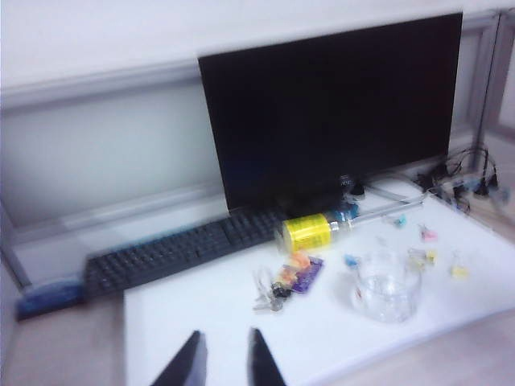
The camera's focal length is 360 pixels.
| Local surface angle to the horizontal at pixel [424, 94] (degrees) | 88° |
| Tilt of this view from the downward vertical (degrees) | 60° |
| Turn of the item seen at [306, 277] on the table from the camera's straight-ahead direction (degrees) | 33° |
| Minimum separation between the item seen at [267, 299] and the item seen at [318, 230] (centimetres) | 5.4 cm |
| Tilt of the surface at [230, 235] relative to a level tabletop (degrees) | 1° |
